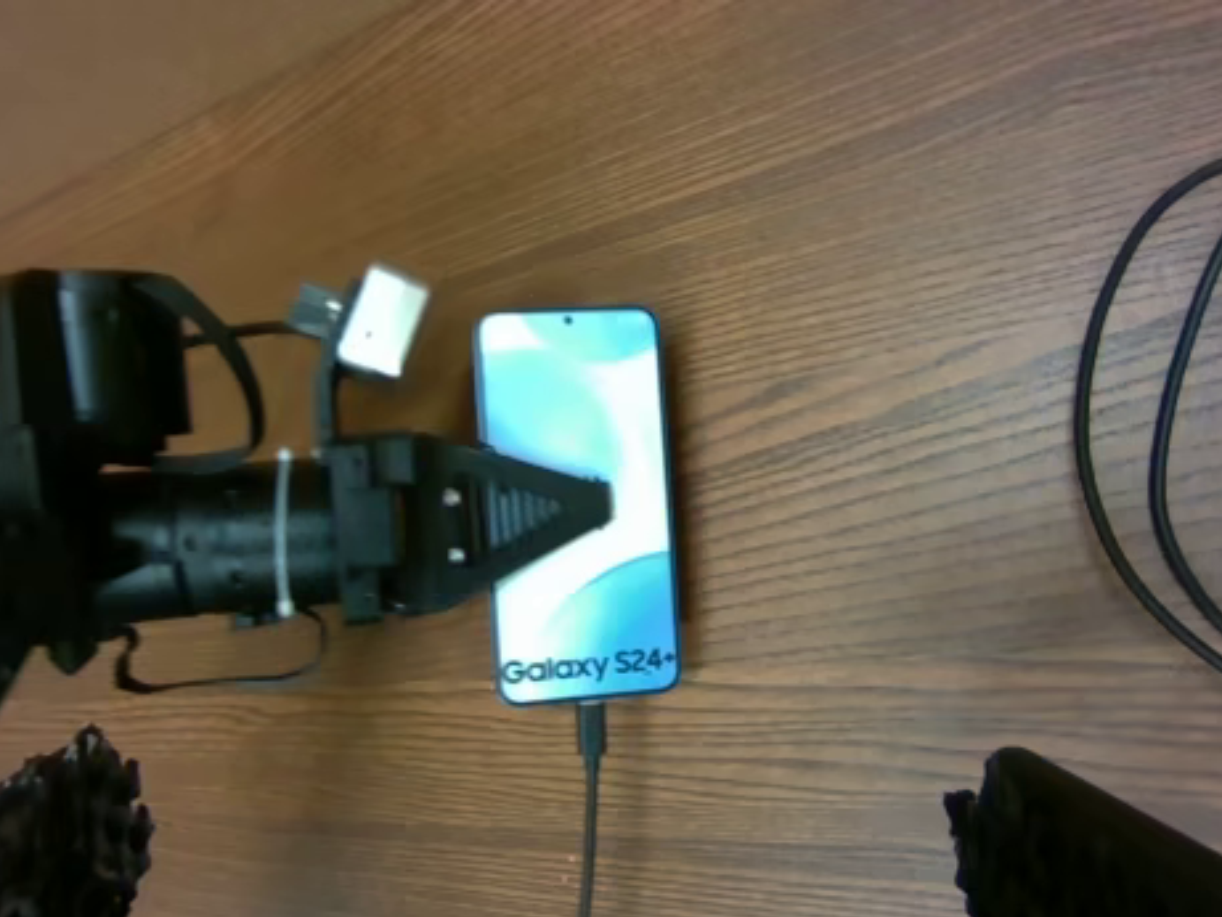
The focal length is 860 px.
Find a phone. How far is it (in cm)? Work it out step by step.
Pixel: (565, 359)
Opposite edges: (566, 311), (589, 697)
Apparent size = √((589 − 566)² + (697 − 311)²) = 387 px
Real size ≈ 16.0 cm
Distance = focal length × real size / apparent size = 860 × 16.0 / 387 = 35.6 cm
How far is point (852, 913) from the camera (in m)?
0.343
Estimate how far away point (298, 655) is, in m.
0.495
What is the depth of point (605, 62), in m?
0.418
